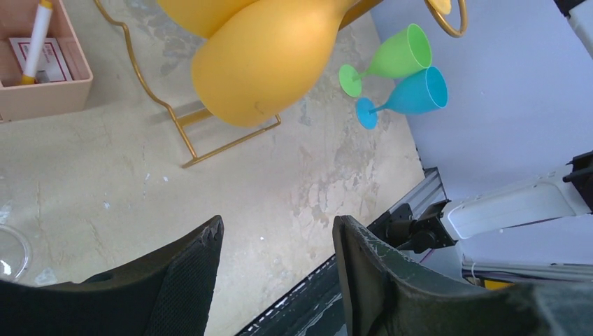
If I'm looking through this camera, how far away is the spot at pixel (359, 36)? About 712 mm.
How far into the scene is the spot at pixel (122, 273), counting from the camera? Close to 78 mm.
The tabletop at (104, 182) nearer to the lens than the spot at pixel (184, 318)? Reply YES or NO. NO
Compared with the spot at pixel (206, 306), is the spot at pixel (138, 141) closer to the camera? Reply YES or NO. NO
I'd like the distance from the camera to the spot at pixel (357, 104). It's about 663 mm away.
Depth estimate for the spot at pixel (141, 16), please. Depth: 394 mm.
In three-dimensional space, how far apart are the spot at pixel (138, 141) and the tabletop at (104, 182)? Somewhere around 63 mm.
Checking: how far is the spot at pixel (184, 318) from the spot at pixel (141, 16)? Just about 429 mm.
